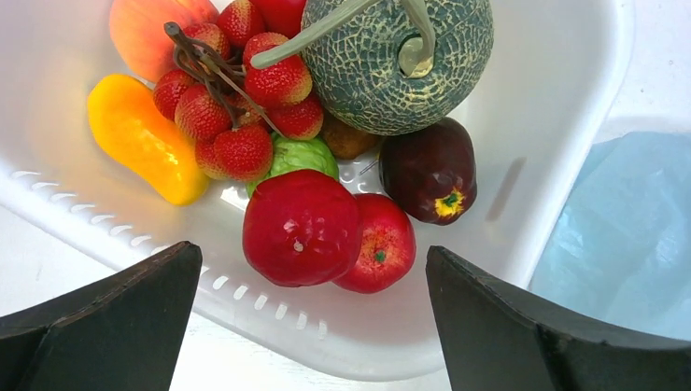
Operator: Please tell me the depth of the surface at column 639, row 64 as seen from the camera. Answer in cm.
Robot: around 38.7cm
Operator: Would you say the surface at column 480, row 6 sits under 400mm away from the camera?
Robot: yes
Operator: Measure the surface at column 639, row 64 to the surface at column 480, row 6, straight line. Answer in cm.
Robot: around 25.6cm
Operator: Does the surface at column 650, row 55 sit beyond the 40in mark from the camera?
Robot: no
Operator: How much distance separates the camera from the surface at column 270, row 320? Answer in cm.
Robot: around 20.4cm
